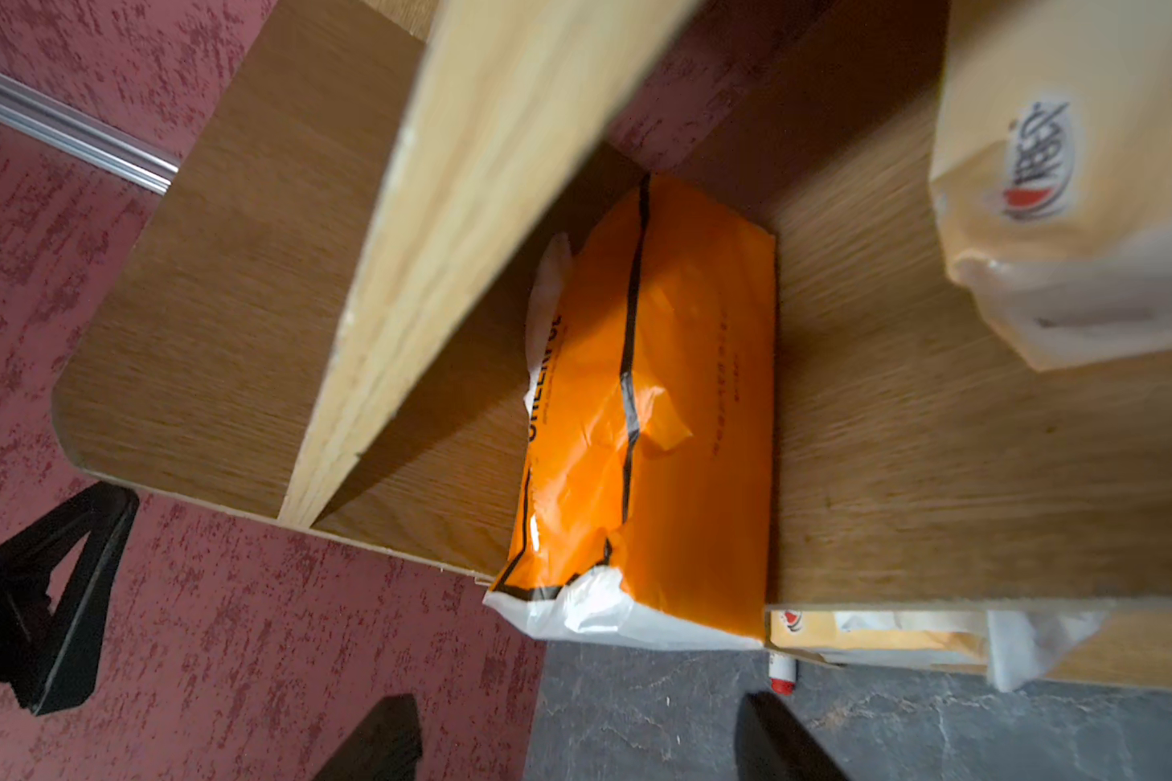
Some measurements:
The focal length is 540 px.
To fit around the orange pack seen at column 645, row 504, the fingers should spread 86 mm.
